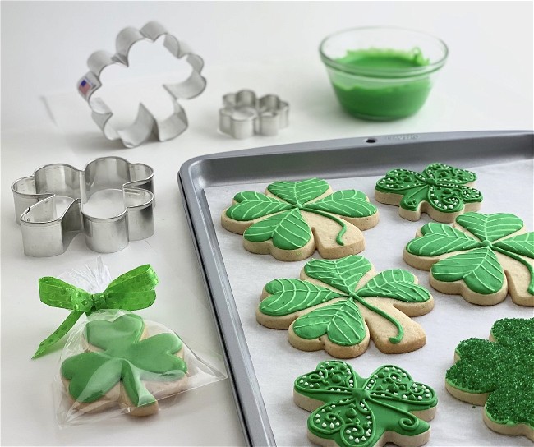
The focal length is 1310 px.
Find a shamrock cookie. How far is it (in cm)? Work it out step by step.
Position in the image: (347, 307)
Opposite edges: (260, 304), (429, 311)
Size in pixels = √((429 - 260)² + (311 - 304)²) = 169 px
Actual size ≈ 9.5 cm
Distance from the camera = focal length × actual size / size in pixels = 1310 × 9.5 / 169 = 73.6 cm
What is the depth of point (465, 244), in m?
0.79
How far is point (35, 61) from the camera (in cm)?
103.5
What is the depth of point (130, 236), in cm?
81.4
